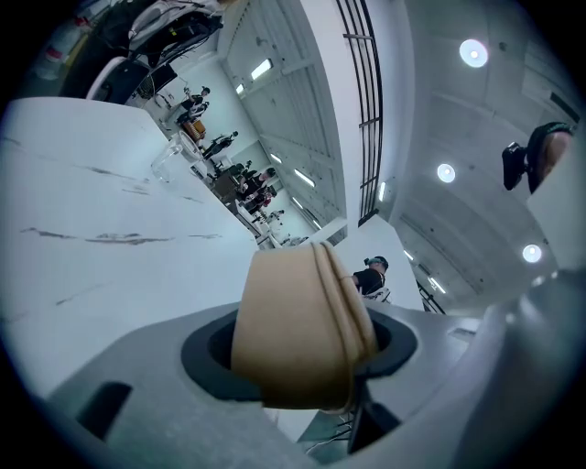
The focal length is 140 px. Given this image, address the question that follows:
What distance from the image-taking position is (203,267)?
23.0 centimetres

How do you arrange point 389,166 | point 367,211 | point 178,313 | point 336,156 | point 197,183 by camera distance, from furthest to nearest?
point 367,211, point 389,166, point 336,156, point 197,183, point 178,313

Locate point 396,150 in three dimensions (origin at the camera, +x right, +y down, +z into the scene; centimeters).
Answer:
(298.8, -244.7, 328.2)

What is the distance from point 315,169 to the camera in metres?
3.945

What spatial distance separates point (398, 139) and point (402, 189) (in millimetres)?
1971

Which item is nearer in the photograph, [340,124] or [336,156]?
[340,124]

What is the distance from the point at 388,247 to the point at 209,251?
4.745 metres

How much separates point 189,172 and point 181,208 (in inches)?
8.86

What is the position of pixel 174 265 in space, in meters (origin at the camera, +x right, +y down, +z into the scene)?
(-0.184, 0.050, 0.167)

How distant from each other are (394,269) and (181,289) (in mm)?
4580

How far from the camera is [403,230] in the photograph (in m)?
6.161

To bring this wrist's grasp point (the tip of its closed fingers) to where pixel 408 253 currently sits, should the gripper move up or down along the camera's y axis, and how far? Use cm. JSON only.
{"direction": "down", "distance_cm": 117.5}

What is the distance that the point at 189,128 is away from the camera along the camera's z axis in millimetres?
3774

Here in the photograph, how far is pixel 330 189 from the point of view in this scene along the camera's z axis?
13.241 ft

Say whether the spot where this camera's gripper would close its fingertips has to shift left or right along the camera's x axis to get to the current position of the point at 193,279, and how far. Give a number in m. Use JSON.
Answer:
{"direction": "left", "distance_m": 0.175}

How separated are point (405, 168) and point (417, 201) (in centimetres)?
173.9

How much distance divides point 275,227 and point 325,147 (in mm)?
3869

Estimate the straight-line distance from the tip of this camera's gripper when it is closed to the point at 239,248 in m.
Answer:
0.398

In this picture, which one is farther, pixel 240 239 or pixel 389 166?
pixel 389 166

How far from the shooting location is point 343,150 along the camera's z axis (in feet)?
7.079

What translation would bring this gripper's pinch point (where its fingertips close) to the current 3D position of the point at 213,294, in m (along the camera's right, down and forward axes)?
(-0.153, 0.057, 0.101)

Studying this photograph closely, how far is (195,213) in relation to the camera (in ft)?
1.021

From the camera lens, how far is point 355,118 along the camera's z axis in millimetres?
1787

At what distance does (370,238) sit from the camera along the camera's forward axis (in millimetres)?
4229

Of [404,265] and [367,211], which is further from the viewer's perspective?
[367,211]

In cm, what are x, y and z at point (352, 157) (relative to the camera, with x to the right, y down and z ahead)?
(104.9, -141.7, 233.2)

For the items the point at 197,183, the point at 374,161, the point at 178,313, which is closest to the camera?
the point at 178,313
